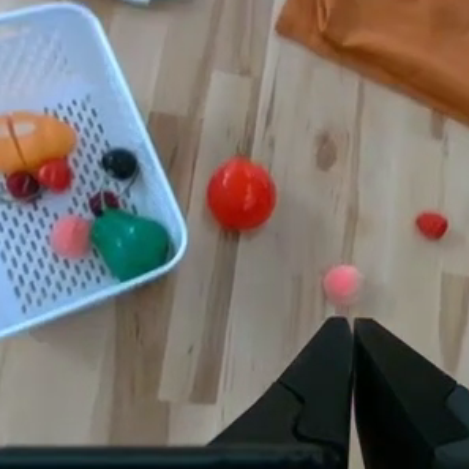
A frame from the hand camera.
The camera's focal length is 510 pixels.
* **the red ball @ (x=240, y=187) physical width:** 5.2 centimeters
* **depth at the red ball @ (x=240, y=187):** 39.0 centimeters
